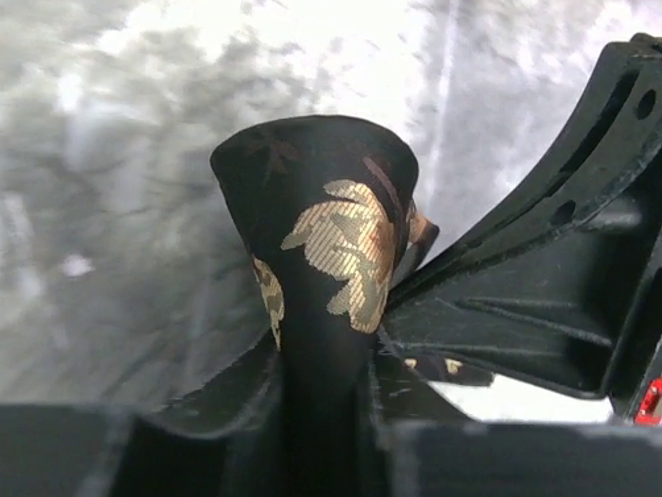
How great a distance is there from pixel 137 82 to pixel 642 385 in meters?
0.162

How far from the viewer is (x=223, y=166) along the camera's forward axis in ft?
0.418

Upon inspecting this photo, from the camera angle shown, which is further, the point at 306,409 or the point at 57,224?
the point at 57,224

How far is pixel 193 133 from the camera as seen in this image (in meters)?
0.148

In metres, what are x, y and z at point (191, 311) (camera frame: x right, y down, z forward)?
(-0.040, 0.019, 0.152)

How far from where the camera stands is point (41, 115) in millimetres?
122

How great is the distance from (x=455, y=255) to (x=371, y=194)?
0.059 metres

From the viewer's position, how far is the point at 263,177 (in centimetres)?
11.8

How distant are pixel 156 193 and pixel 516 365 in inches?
4.98

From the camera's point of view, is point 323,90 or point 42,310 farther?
point 323,90

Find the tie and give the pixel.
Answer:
(329,236)

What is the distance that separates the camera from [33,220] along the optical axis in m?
0.122

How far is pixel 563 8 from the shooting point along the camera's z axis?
0.990 ft

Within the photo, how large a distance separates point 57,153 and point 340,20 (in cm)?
10.6

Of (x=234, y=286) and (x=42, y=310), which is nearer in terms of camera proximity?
(x=42, y=310)

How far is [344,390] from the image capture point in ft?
0.349

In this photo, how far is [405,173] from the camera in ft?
0.447

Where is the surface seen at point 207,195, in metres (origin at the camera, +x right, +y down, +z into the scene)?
(-0.036, -0.015, 0.152)
